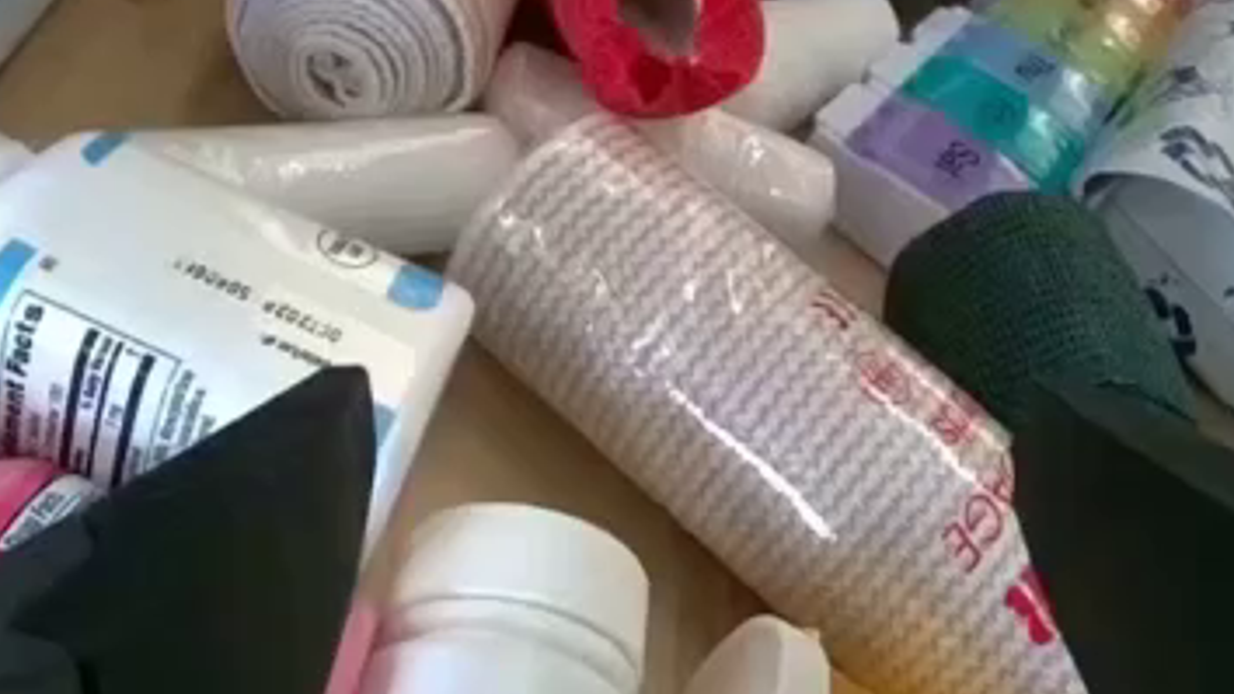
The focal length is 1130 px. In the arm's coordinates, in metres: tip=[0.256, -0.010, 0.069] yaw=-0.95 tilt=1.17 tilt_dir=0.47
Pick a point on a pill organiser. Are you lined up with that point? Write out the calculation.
Pill organiser: pixel (1040, 71)
Where the gripper would land, going straight down: (537, 641)
Gap right in the picture ≈ 0.138 m
Gap up in the picture ≈ 0.185 m
Picture right, in the arm's axes = (cos(yaw), sin(yaw)) = (cos(-0.95), sin(-0.95)) = (0.582, -0.813)
Picture up, in the arm's axes = (-sin(yaw), cos(yaw)) = (0.813, 0.582)
Move = gap right × picture right + gap up × picture up = 0.138 × (0.582, -0.813) + 0.185 × (0.813, 0.582) = (0.231, -0.005) m
New position = tip + move = (0.256, -0.010) + (0.231, -0.005) = (0.487, -0.015) m
Length of the move = √(0.231² + (-0.005)²) = 0.231 m
Lined up (within 0.02 m)? 0.231 ≥ 0.02, so no
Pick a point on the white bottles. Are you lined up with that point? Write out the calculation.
White bottles: pixel (507, 692)
Where the gripper would land, going straight down: (537, 641)
Gap right in the picture ≈ -0.004 m
Gap up in the picture ≈ -0.007 m
Picture right, in the arm's axes = (cos(yaw), sin(yaw)) = (cos(-0.95), sin(-0.95)) = (0.582, -0.813)
Picture up, in the arm's axes = (-sin(yaw), cos(yaw)) = (0.813, 0.582)
Move = gap right × picture right + gap up × picture up = -0.004 × (0.582, -0.813) + (-0.007) × (0.813, 0.582) = (-0.008, -0.001) m
New position = tip + move = (0.256, -0.010) + (-0.008, -0.001) = (0.248, -0.011) m
Length of the move = √((-0.008)² + (-0.001)²) = 0.008 m
Lined up (within 0.02 m)? 0.008 < 0.02, so yes
